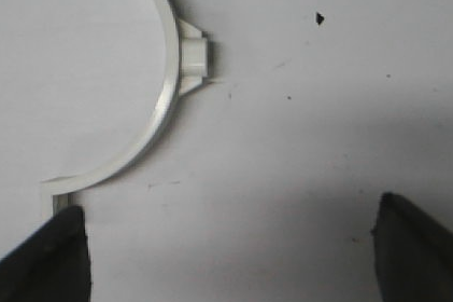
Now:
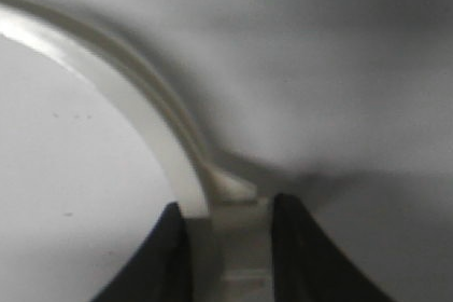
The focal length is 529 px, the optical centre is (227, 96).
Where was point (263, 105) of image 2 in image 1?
out of view
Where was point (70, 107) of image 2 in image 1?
out of view
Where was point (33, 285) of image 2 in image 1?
out of view
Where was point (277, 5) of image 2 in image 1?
out of view
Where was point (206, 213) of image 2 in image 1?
moved
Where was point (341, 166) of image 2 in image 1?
out of view
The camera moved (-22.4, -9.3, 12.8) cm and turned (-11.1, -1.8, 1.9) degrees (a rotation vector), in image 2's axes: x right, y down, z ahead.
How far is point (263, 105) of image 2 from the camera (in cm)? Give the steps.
Same point in image 1: out of view, so can't triangulate
Depth by eye: about 13.0 cm
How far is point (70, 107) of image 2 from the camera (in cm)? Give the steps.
Same point in image 1: out of view, so can't triangulate
Depth by eye: about 13.0 cm
